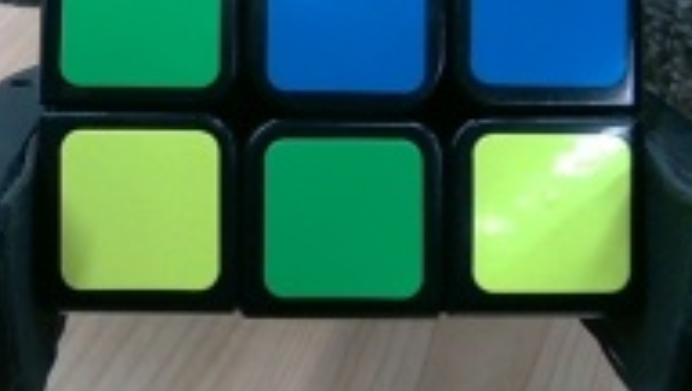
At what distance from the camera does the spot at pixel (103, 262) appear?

7.7 cm.

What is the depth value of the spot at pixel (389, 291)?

7.8 cm.

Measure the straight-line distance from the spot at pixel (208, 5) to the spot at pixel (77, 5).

1.3 cm.

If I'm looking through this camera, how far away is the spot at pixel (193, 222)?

7.6 cm.

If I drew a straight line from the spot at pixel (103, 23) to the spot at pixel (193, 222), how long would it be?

2.2 cm.

